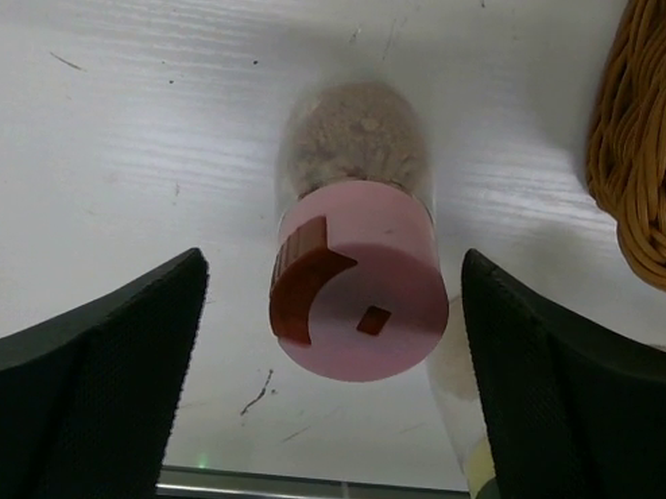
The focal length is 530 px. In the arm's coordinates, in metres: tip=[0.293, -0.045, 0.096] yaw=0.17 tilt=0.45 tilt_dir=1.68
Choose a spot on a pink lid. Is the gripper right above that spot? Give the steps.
Pink lid: pixel (360, 300)
Where the gripper would land: (330, 255)
Offset right in the image ≈ 0.008 m
Offset up in the image ≈ -0.001 m
Image right, in the arm's axes = (cos(yaw), sin(yaw)) = (cos(0.17), sin(0.17)) = (0.986, 0.169)
Image up, in the arm's axes = (-sin(yaw), cos(yaw)) = (-0.169, 0.986)
Move = offset right × image right + offset up × image up = 0.008 × (0.986, 0.169) + (-0.001) × (-0.169, 0.986) = (0.008, 0.000) m
Goal = tip + move = (0.293, -0.045) + (0.008, 0.000) = (0.301, -0.045) m
Distance to move = √(0.008² + 0.000²) = 0.008 m
Lined up (within 0.02 m)? 0.008 < 0.02, so yes
